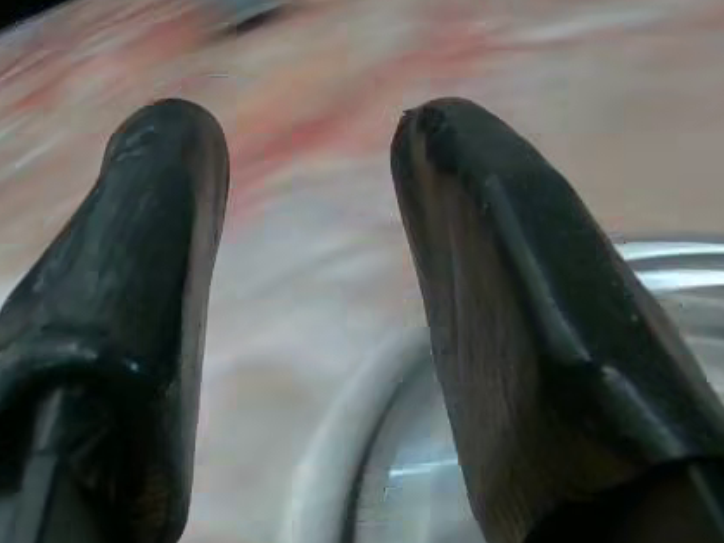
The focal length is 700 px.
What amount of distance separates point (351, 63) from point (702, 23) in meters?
0.189

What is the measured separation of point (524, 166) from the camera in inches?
2.91

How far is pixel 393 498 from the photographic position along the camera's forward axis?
17.5cm

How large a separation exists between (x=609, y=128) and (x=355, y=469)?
0.663 ft

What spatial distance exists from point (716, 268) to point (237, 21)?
43.8cm

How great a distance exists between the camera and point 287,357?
237mm

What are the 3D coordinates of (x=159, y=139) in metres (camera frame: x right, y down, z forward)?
(-0.023, -0.015, 0.077)

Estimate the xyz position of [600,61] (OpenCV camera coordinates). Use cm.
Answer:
(12.0, -10.7, 36.1)

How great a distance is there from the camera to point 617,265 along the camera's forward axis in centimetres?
6.6

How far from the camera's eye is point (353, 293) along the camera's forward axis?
25.7 cm

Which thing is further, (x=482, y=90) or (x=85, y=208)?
(x=482, y=90)

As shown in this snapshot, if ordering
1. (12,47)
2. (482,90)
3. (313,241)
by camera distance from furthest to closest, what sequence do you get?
(12,47) → (482,90) → (313,241)

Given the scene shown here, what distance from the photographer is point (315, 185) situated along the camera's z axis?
0.320 metres

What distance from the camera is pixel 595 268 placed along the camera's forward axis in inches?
2.54

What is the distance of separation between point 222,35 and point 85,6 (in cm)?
29.8

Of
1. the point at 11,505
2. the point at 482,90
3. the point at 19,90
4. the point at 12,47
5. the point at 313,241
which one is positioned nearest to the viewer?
the point at 11,505

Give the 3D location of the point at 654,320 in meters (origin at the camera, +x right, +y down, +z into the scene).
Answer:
(0.026, 0.004, 0.066)

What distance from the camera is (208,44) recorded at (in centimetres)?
50.7

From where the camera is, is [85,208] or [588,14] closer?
[85,208]

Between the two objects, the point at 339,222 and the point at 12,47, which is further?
the point at 12,47

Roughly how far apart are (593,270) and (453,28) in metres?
0.395

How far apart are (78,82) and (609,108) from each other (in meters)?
0.392

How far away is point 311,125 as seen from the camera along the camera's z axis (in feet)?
1.210
